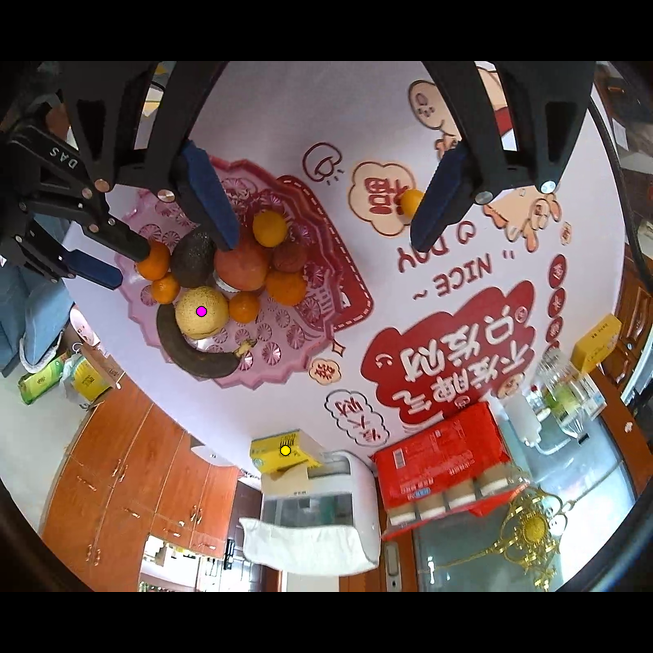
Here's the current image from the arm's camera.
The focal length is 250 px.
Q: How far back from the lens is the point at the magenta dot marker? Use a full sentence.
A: In this image, the depth of the point at the magenta dot marker is roughly 25.2 centimeters.
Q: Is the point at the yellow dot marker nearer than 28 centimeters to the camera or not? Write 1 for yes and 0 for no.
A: 0
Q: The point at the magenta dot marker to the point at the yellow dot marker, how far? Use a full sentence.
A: Measured in 3D, the distance from the point at the magenta dot marker to the point at the yellow dot marker is 34.0 centimeters.
